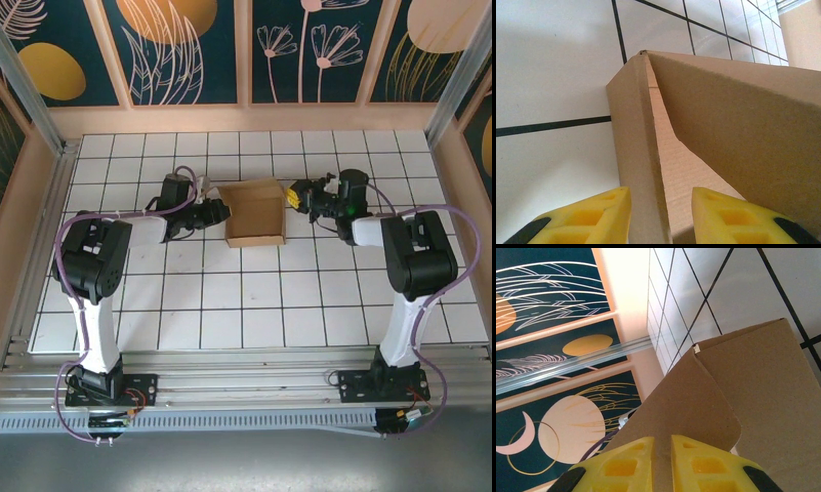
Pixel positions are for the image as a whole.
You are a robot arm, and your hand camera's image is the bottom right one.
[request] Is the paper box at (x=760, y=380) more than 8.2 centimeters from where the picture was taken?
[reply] Yes
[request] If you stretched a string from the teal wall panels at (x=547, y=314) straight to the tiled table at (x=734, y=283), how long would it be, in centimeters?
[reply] 46.6 centimeters
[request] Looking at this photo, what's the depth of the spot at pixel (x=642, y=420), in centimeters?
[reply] 10.3 centimeters
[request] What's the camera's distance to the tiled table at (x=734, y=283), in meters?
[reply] 0.183 meters
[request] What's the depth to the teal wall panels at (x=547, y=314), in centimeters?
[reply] 49.1 centimeters
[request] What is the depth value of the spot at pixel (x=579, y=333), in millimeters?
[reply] 635 millimeters
